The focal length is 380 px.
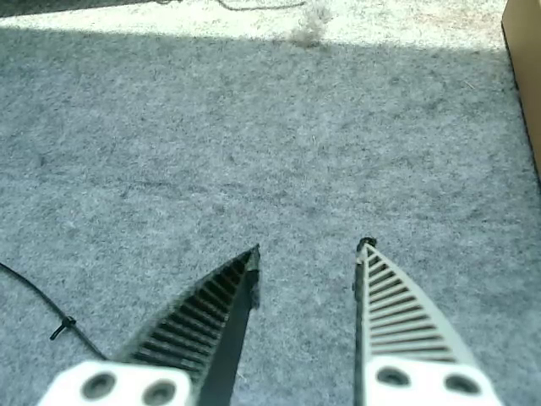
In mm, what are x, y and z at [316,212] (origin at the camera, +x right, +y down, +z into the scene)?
(25, 6, 207)

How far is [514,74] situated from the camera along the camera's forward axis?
222 millimetres

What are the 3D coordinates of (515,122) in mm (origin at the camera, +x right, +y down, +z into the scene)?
(135, -44, 211)

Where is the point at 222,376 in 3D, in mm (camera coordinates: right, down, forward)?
(-12, 43, 95)

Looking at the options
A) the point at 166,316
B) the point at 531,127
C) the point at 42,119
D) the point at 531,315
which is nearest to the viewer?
the point at 166,316

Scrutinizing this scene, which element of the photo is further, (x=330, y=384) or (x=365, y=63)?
(x=365, y=63)

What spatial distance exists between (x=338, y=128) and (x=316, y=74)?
4.4cm

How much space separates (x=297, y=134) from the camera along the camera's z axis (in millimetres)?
230

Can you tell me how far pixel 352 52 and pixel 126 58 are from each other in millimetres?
162

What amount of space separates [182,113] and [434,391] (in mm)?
220

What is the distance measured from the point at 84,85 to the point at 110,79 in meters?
0.020

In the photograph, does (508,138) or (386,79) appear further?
(386,79)

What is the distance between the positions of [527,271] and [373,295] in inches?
4.70

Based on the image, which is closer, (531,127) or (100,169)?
(531,127)

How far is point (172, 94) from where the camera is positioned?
0.848 ft

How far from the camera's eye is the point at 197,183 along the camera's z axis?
22.7cm

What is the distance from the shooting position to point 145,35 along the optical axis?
28.6 cm

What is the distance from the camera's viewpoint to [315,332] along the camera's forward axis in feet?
0.596

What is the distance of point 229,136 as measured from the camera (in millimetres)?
237

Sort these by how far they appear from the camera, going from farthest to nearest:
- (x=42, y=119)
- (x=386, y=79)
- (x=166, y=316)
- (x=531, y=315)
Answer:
(x=42, y=119), (x=386, y=79), (x=531, y=315), (x=166, y=316)

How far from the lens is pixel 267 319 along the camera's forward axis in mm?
188

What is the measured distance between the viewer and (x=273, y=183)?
0.219 m

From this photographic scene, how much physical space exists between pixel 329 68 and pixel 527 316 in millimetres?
175
